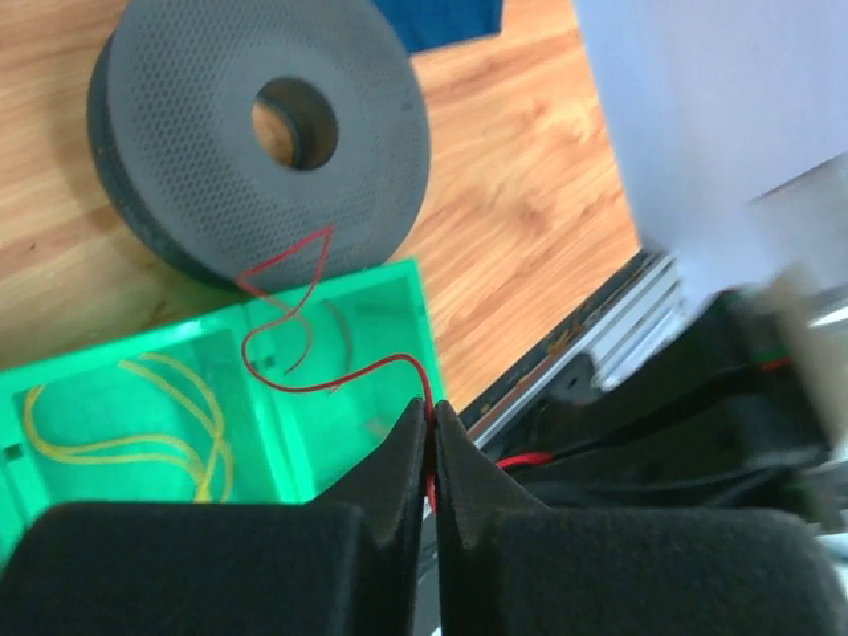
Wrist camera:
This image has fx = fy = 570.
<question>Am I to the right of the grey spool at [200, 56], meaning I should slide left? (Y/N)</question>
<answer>Y</answer>
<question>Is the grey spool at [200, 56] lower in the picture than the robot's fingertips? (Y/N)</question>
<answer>N</answer>
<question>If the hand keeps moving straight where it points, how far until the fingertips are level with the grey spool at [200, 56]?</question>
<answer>21.5 centimeters</answer>
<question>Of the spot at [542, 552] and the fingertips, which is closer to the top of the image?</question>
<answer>the fingertips</answer>
